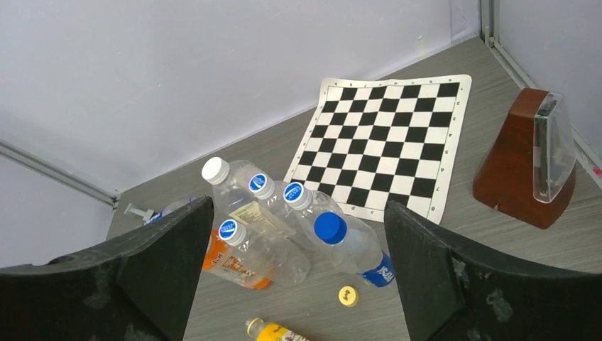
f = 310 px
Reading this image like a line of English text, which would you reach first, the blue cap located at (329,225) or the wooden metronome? the blue cap
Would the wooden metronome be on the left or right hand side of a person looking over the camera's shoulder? right
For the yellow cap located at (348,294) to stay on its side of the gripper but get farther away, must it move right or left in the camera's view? right
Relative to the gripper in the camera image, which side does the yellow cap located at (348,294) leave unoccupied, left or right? left
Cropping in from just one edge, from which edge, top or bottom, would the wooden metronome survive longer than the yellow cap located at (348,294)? bottom
